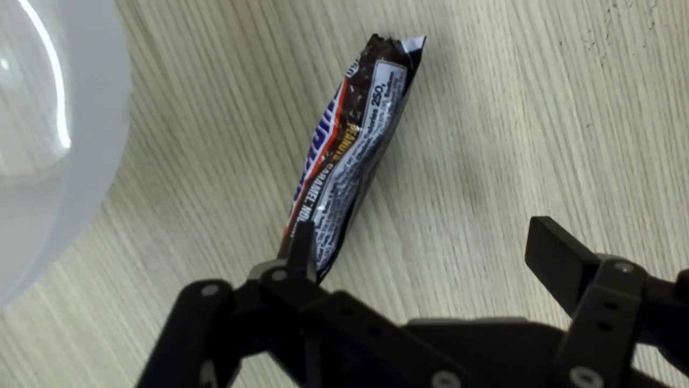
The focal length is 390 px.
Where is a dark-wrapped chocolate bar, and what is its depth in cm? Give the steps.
Position in the image: (358, 134)
Opposite edges: (314, 133), (377, 162)
Apparent size = √((377 − 314)² + (162 − 133)²) = 69 px
Real size ≈ 3.3 cm
Depth = focal length × real size / apparent size = 390 × 3.3 / 69 = 18.7 cm
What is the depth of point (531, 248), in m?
0.154
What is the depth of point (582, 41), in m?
0.186
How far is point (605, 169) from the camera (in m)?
0.201
